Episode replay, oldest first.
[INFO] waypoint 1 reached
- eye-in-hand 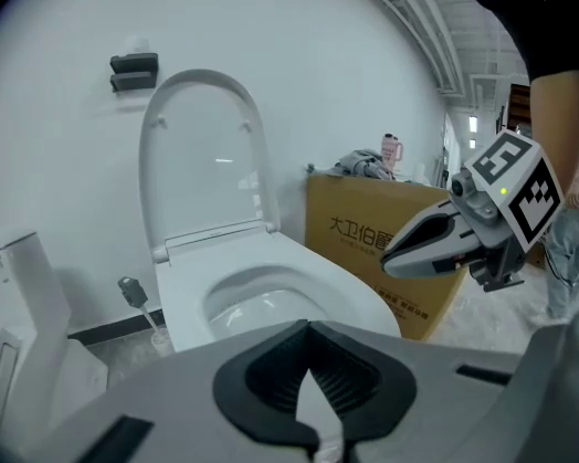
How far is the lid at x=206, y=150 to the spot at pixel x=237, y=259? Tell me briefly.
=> Around 32.7 centimetres, point to point.
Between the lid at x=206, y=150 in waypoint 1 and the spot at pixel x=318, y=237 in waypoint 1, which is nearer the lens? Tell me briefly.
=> The lid at x=206, y=150 in waypoint 1 is the nearer one.
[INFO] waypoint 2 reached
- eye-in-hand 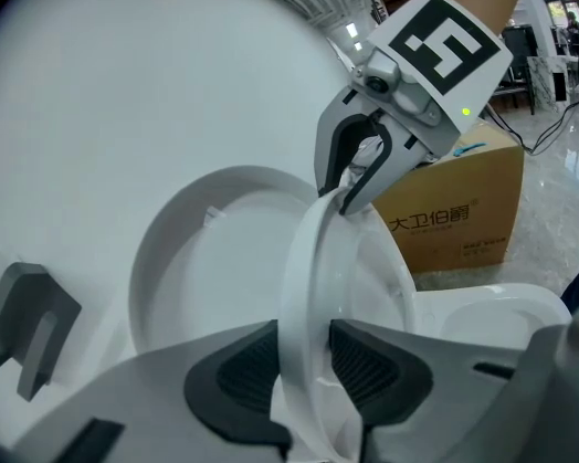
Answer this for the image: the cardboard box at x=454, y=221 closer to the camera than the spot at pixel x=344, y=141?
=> no
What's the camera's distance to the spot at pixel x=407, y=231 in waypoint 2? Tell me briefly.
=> Looks like 64.4 centimetres.
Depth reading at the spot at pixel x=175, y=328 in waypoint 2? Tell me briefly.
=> About 10.9 centimetres from the camera.
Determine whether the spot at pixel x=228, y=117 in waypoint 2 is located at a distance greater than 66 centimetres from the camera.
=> no
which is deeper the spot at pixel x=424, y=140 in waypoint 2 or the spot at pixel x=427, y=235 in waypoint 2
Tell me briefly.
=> The spot at pixel x=427, y=235 in waypoint 2.
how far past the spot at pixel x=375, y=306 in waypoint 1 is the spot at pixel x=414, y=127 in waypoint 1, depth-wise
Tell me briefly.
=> Close to 132.5 centimetres.
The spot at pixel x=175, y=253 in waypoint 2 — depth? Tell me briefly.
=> Roughly 13.0 centimetres from the viewpoint.
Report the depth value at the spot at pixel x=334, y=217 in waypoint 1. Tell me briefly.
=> It's about 78.0 centimetres away.
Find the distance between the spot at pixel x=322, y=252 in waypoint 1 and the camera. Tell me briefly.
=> Looks like 90.5 centimetres.
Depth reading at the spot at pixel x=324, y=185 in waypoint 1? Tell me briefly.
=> It's roughly 79.6 centimetres from the lens.
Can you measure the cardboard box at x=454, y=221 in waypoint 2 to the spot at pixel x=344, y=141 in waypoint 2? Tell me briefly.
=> About 71.9 centimetres apart.
